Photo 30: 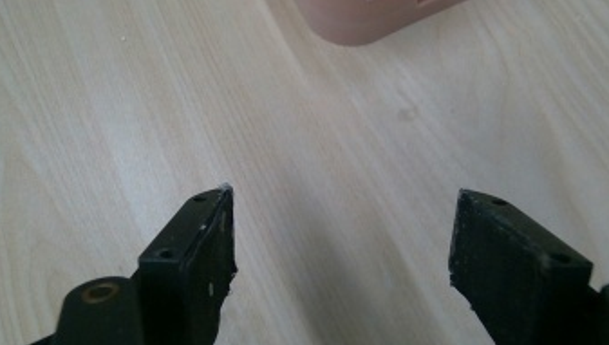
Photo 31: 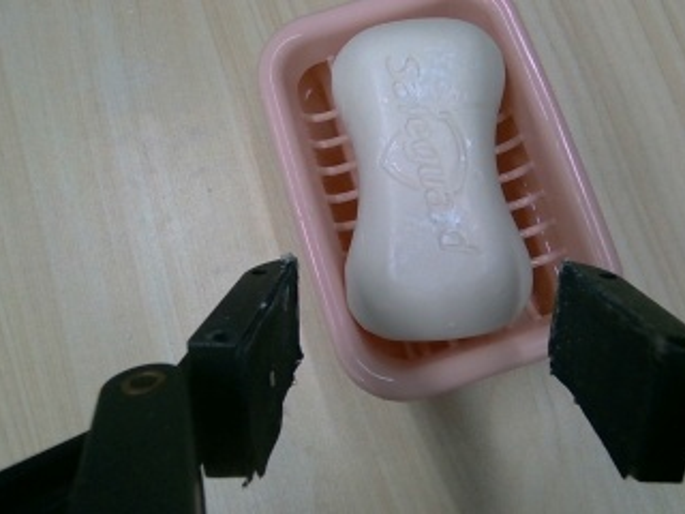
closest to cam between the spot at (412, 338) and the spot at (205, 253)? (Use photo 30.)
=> the spot at (205, 253)
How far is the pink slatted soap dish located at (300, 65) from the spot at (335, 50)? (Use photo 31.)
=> about 0.5 inches
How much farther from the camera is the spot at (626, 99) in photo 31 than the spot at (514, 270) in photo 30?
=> 3.6 inches
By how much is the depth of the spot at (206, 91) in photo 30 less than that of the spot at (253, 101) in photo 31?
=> 1.0 inches
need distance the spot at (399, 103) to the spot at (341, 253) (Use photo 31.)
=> about 1.8 inches
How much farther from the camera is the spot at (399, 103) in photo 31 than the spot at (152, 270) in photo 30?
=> 2.3 inches
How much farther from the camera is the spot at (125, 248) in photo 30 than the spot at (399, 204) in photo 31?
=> 0.9 inches
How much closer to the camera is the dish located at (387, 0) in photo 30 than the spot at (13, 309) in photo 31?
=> 1.6 inches
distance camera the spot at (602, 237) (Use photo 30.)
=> about 5.3 inches
